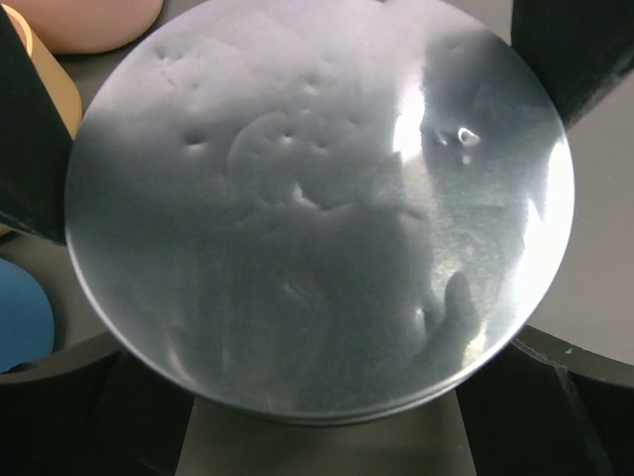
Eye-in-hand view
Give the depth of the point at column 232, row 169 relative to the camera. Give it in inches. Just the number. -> 2.7
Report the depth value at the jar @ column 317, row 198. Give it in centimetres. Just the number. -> 6.8
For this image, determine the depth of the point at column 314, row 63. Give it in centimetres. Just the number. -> 7.4
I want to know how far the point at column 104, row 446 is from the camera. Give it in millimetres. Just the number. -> 78
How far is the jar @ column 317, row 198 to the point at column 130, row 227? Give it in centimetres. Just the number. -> 3.3
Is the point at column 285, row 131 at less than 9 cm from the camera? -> yes
